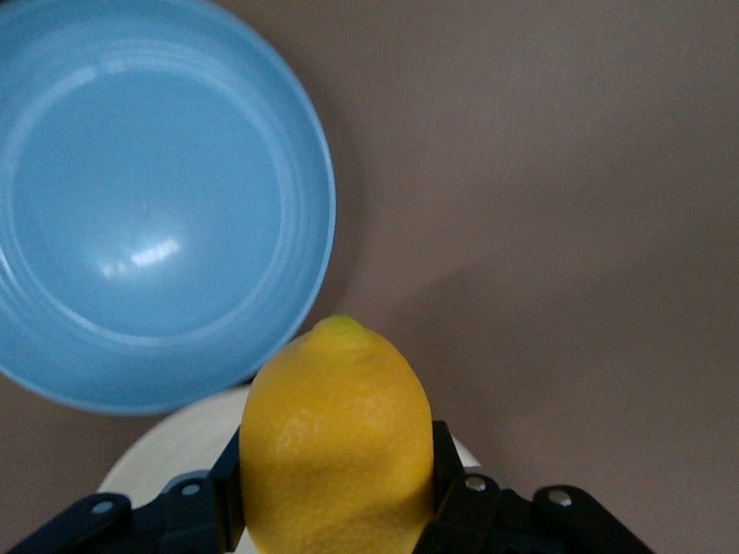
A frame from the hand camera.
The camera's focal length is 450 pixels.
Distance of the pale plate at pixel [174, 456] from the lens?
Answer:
Looks like 20.9 centimetres.
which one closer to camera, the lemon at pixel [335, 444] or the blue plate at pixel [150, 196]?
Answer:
The lemon, it seems.
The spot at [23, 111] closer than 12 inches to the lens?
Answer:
Yes.
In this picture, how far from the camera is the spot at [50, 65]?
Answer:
I'd estimate 20.6 centimetres.
